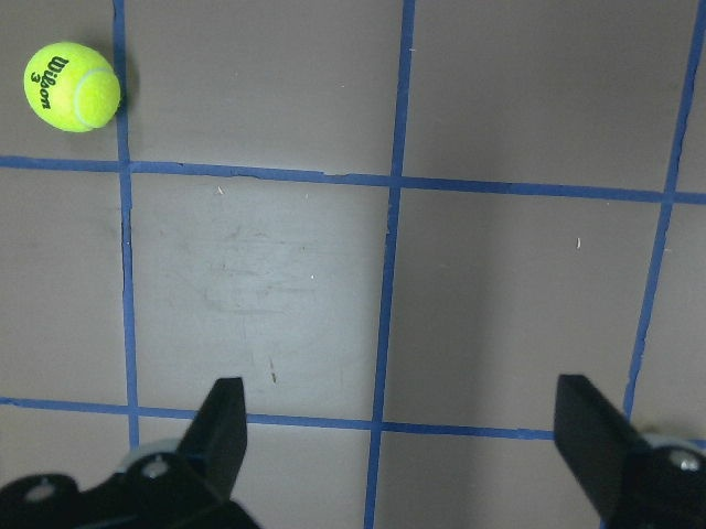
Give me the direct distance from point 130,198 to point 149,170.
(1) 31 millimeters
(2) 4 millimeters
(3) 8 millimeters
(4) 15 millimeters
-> 1
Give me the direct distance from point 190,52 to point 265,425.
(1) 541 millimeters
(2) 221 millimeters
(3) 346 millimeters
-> 3
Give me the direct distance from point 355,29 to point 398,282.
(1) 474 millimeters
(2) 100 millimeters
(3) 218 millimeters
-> 3
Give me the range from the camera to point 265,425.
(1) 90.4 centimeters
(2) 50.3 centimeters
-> 2
